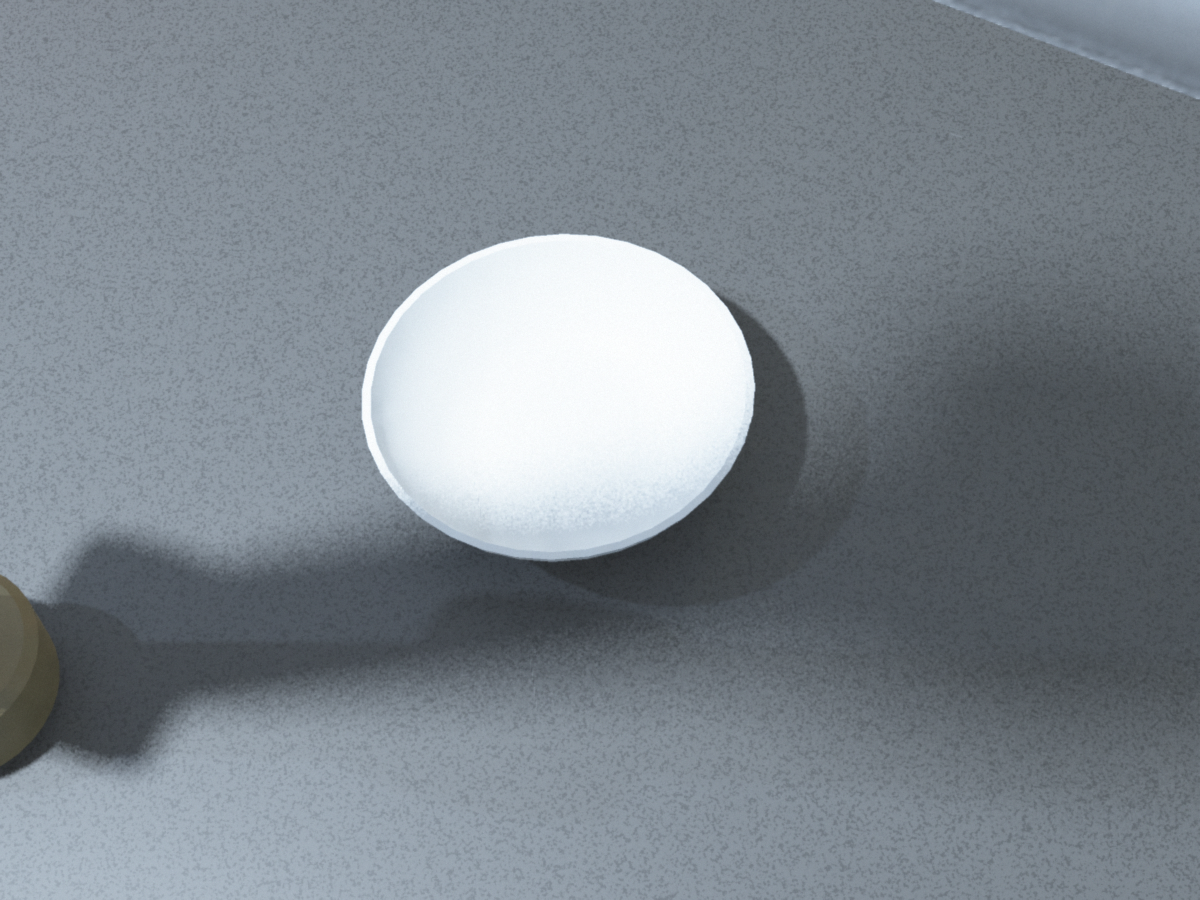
the surface at (592,330) distance from lens = 78.0 cm
the surface at (903,427) to the bowl @ (558,397) dist = 13.3 cm
the bowl @ (558,397) depth from viewpoint = 76.9 cm
